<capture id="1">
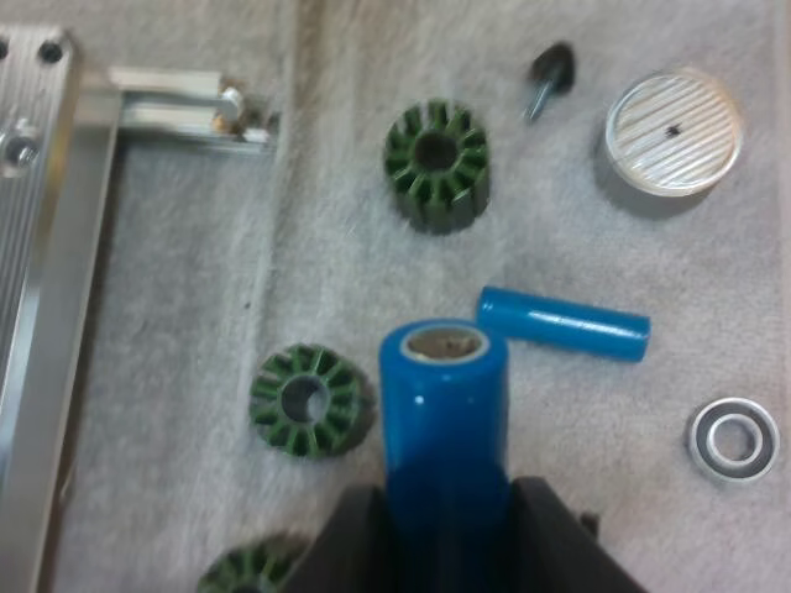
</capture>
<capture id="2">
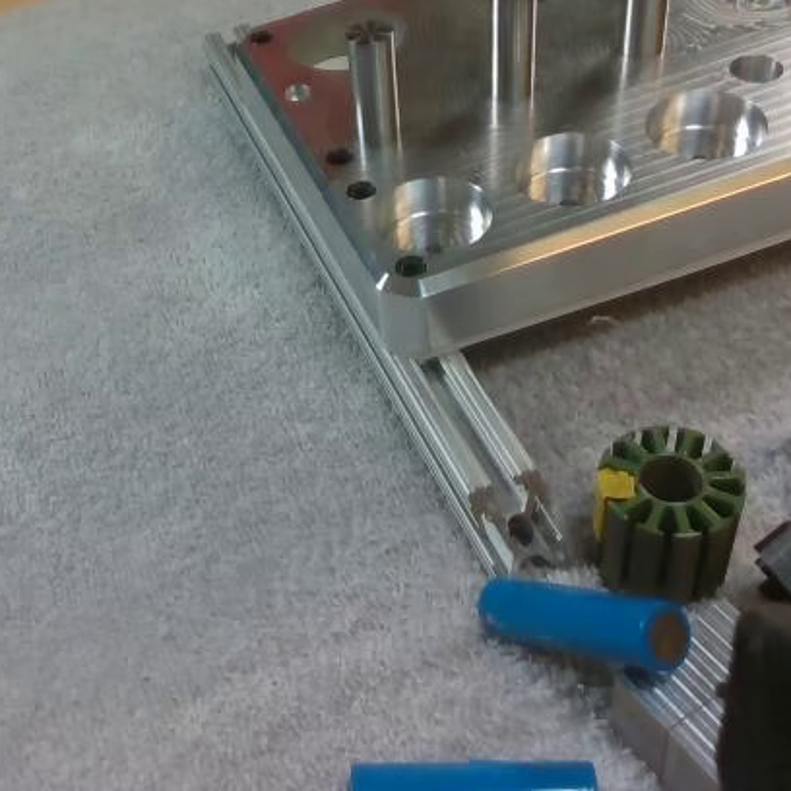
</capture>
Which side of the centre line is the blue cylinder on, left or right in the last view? right
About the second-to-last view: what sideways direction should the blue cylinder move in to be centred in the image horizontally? left
